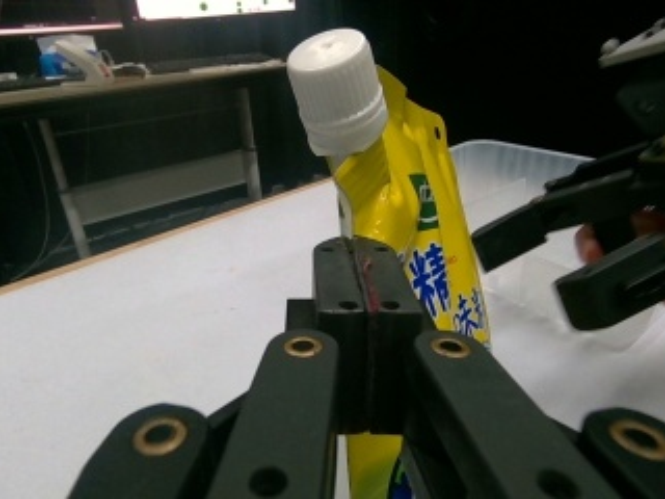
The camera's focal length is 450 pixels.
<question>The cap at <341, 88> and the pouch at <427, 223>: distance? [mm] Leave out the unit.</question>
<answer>55</answer>
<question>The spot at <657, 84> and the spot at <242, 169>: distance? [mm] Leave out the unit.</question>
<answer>1793</answer>
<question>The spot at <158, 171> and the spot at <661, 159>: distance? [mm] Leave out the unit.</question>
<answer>1720</answer>
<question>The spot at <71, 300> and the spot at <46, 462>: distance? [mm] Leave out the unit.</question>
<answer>189</answer>
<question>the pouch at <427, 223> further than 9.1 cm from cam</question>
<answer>Yes</answer>
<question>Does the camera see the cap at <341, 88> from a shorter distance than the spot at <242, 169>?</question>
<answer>Yes</answer>
